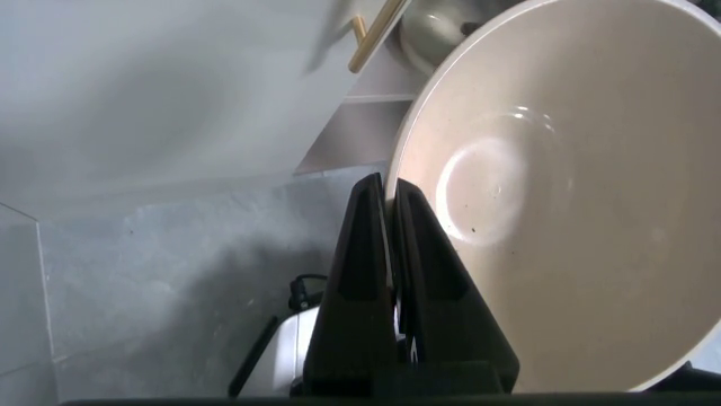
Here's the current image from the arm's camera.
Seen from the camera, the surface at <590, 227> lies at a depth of 17 cm.
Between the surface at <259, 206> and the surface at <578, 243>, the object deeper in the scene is the surface at <259, 206>.
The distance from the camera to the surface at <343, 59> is 34 cm.
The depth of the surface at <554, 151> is 17 cm.
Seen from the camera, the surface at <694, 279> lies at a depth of 14 cm.
